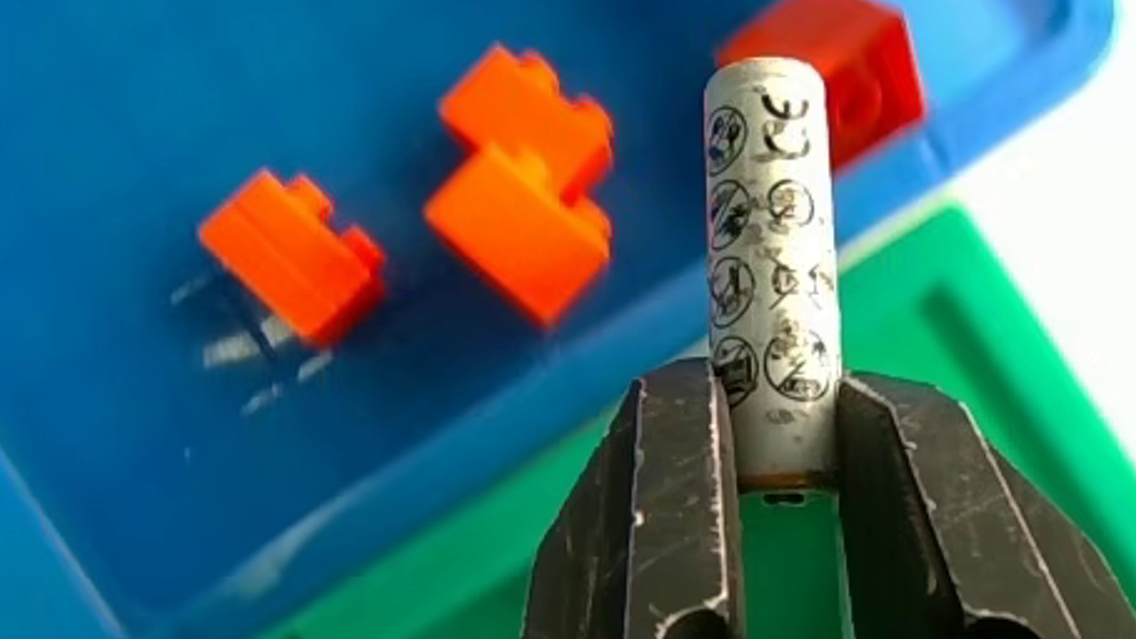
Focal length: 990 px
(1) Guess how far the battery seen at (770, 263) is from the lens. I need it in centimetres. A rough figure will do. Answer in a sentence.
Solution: From where the picture was taken, the battery seen at (770, 263) is about 11 cm away.
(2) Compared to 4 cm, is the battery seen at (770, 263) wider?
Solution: no
